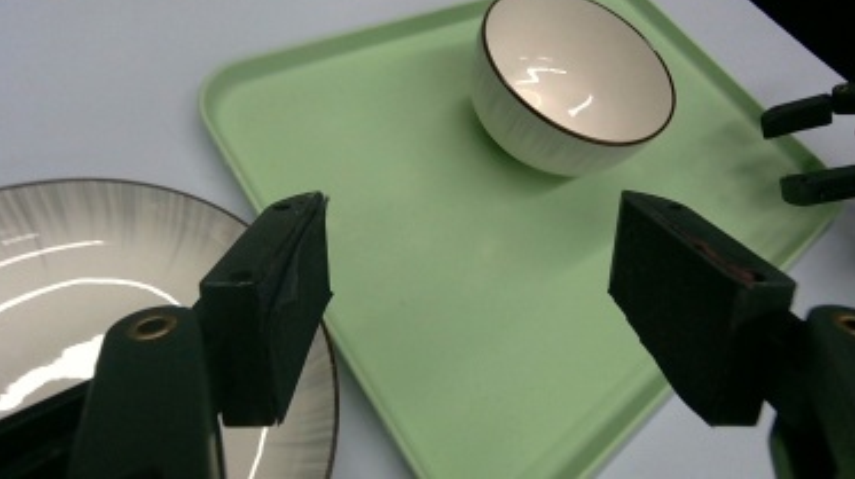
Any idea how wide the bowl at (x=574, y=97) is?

112 mm

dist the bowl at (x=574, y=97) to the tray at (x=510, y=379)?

180 mm

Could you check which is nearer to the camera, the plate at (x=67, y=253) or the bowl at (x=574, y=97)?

The plate

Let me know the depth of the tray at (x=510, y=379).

234 mm

